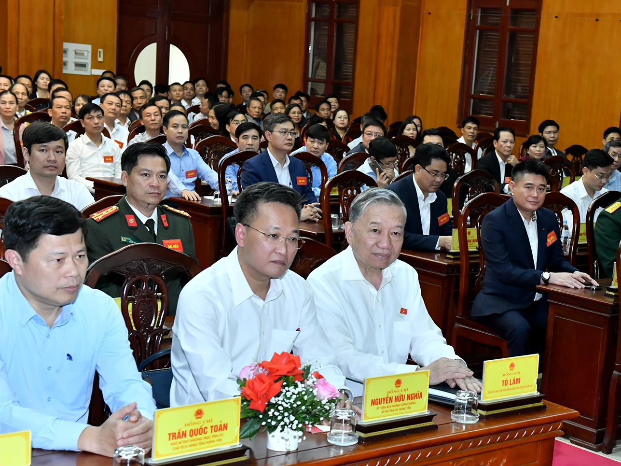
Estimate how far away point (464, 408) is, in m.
1.969
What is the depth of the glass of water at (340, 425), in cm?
174.2
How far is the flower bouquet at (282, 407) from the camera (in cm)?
164.6
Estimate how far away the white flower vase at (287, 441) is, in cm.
165.1
